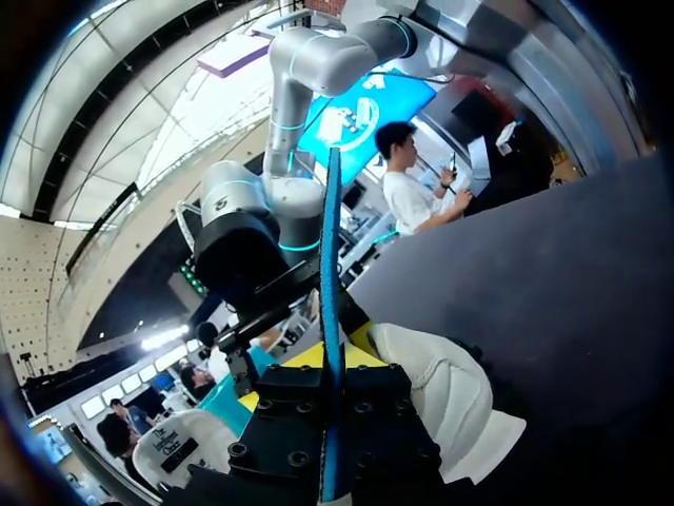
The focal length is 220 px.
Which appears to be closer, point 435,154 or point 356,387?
point 356,387

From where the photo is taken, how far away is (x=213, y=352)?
4.547 ft

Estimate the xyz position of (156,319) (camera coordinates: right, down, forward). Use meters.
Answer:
(-5.550, 1.923, 5.072)

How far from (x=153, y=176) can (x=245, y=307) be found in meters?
7.043

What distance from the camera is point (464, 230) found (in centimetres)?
41.0

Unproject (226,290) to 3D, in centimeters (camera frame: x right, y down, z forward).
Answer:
(-8.9, 2.7, 16.7)

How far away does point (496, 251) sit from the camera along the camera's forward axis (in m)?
0.260

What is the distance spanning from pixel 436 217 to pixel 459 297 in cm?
86.4

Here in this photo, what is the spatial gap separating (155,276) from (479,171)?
302.13 inches

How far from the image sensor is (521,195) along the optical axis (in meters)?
0.772

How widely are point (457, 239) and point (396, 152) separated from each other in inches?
36.07

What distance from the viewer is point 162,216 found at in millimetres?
4880

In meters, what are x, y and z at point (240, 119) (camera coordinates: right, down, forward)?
(-2.530, -3.698, 4.743)

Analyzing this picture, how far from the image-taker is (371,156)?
1.430m

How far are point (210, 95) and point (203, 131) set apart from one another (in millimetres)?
1152

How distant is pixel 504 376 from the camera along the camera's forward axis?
12.1 centimetres

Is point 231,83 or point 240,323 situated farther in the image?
point 231,83

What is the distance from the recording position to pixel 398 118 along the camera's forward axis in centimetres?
129.4

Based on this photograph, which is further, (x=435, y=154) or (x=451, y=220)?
(x=435, y=154)

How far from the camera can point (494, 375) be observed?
0.131m

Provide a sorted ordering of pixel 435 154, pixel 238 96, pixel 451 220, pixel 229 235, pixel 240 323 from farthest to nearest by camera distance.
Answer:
pixel 238 96 > pixel 435 154 > pixel 451 220 > pixel 240 323 > pixel 229 235

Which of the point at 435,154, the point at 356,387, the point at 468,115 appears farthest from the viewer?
the point at 435,154

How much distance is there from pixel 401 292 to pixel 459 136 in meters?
1.496
